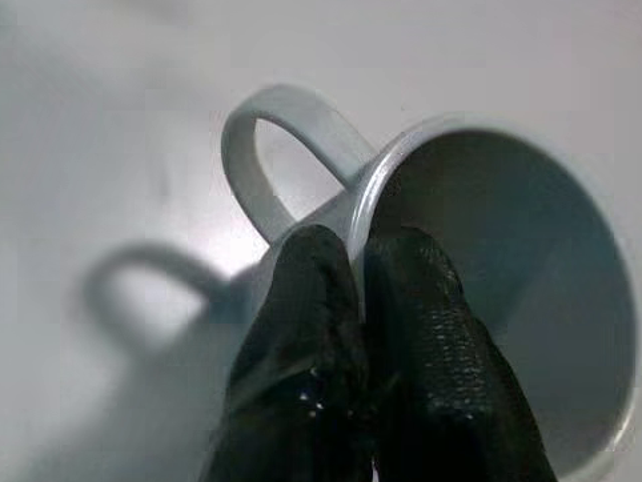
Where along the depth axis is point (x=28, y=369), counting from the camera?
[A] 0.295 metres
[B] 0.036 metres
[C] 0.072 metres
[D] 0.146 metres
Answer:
D
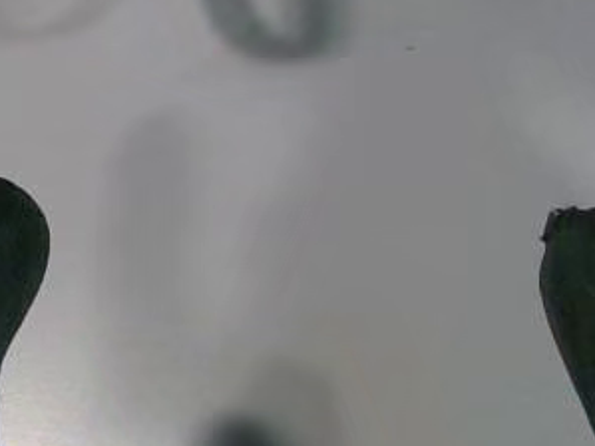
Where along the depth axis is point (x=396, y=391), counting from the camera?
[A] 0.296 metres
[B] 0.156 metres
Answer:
B
